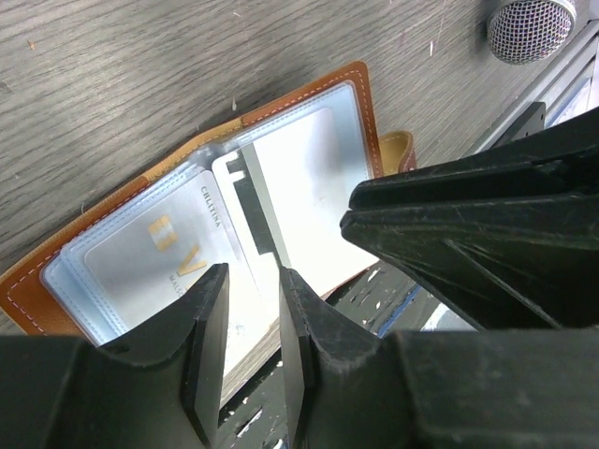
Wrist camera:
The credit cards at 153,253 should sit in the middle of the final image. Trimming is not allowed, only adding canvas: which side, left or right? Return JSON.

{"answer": "left"}

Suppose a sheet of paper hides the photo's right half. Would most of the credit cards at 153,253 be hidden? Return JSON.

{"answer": "no"}

